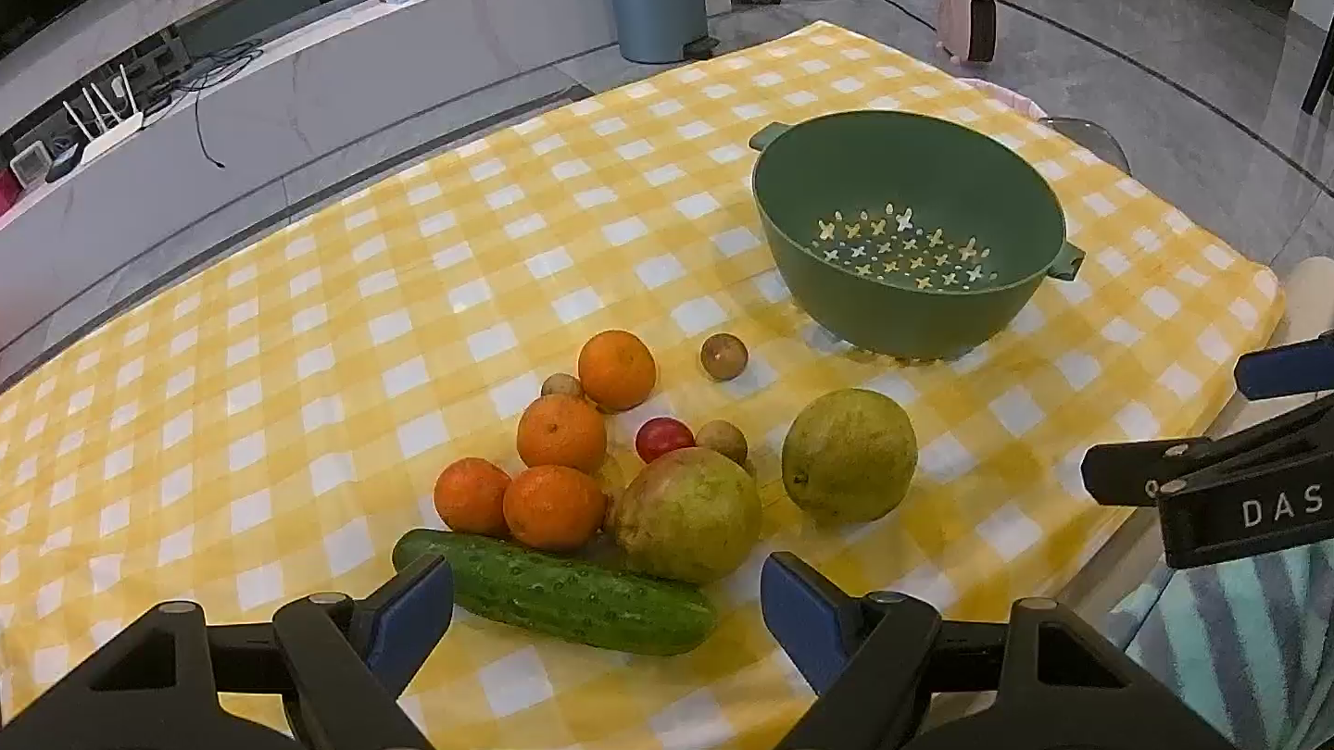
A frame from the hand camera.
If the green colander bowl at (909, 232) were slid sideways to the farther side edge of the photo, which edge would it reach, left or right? left
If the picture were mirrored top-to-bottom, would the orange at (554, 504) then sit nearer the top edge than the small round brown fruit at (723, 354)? yes
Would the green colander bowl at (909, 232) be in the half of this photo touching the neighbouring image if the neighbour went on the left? no
